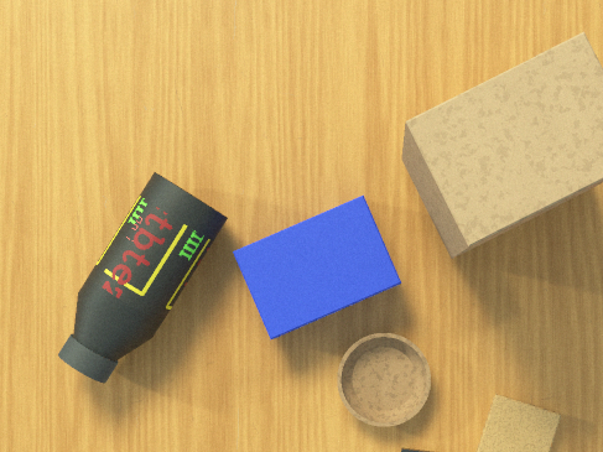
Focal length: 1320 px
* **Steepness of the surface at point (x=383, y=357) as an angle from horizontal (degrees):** 0
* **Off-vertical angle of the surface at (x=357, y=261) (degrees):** 90
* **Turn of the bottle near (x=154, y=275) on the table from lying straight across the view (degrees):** 58
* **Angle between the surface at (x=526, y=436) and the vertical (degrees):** 90
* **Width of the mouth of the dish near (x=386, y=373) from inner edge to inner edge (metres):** 0.048
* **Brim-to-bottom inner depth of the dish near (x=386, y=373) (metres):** 0.010
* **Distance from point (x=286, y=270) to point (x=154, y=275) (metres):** 0.071
